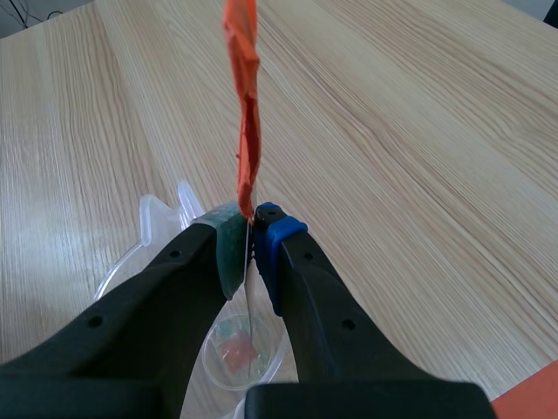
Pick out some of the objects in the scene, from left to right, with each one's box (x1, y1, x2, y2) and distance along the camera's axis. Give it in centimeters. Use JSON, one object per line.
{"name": "clear plastic container", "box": [94, 182, 289, 419], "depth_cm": 21.6}
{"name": "red object", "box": [219, 331, 257, 373], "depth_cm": 21.9}

